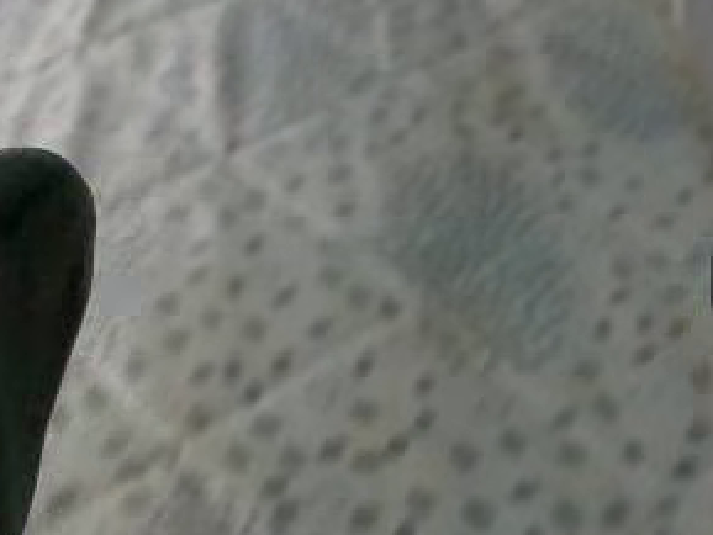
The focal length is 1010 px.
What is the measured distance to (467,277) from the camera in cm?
35.0

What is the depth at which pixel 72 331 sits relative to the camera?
0.340ft

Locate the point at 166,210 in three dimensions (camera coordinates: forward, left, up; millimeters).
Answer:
(362, 69, 21)

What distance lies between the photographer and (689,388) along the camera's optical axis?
0.32m

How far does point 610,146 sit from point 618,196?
0.03 metres

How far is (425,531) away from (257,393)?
2.54 inches

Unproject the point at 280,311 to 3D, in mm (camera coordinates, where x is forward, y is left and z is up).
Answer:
(331, 25, -14)

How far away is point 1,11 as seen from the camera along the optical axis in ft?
1.49

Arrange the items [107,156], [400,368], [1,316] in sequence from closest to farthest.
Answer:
[1,316] → [400,368] → [107,156]

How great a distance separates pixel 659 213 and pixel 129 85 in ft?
0.72

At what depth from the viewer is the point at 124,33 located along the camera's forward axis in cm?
44.6

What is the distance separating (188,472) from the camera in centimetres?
28.6

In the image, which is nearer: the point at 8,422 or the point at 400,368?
the point at 8,422

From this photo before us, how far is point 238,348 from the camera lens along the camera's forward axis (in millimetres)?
318

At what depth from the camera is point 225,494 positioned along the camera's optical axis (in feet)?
0.93

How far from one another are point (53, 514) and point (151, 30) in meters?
0.25

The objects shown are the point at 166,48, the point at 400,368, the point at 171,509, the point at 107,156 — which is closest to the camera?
the point at 171,509

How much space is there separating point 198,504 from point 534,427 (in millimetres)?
100

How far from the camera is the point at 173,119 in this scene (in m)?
0.40

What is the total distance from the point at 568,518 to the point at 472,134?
0.576ft

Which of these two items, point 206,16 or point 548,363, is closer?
point 548,363

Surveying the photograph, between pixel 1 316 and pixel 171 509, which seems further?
pixel 171 509

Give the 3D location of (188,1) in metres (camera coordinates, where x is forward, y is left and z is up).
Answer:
(0.471, 0.081, 0.128)
